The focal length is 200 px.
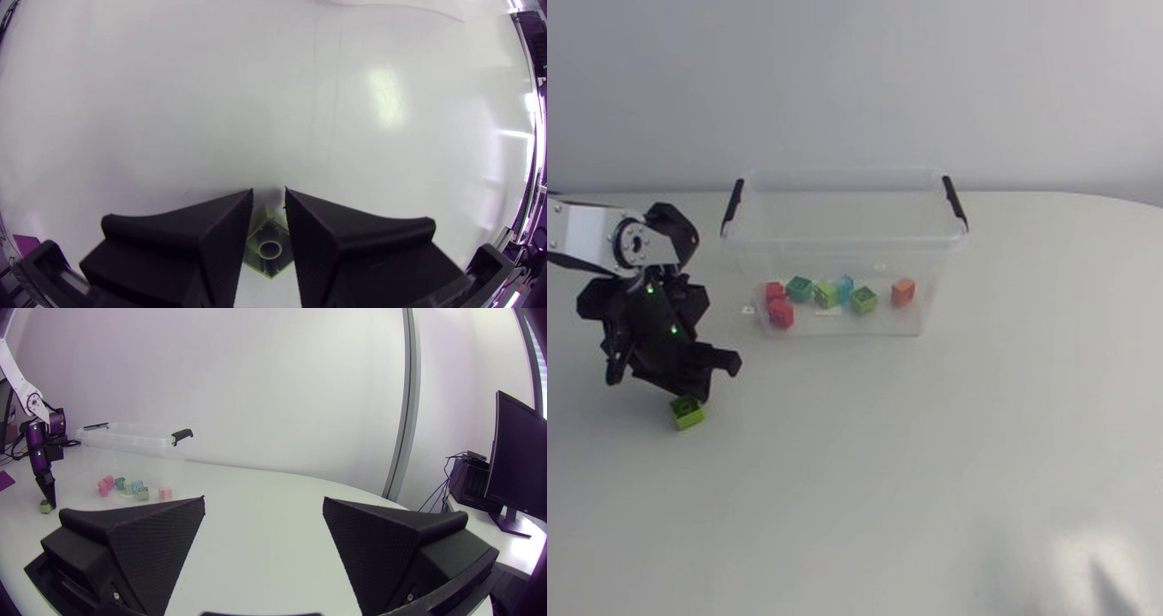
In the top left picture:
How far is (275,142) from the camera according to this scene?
0.116 m

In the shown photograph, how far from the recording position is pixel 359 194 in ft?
0.416

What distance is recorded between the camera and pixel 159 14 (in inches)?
3.81

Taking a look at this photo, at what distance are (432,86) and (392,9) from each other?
7.3 centimetres

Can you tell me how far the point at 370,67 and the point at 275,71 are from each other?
0.217ft

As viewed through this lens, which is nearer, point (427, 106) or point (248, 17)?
point (248, 17)

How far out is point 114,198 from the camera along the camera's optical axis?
11.0 centimetres

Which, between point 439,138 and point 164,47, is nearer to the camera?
point 164,47

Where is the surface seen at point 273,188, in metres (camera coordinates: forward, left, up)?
(0.120, 0.000, -0.021)

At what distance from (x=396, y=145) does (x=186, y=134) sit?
142mm

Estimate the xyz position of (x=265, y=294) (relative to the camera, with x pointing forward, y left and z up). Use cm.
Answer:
(13.1, 0.5, -11.2)

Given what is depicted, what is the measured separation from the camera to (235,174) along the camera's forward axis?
116mm

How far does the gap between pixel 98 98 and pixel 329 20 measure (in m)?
0.173

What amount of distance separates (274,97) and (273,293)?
14.5cm

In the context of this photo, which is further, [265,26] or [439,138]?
[439,138]

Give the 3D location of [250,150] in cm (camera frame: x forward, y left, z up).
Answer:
(11.5, 1.3, 0.2)

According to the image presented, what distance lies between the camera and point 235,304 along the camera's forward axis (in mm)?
130

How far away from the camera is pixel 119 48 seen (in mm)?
96

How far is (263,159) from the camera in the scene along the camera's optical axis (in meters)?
0.117

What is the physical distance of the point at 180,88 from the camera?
10.6cm
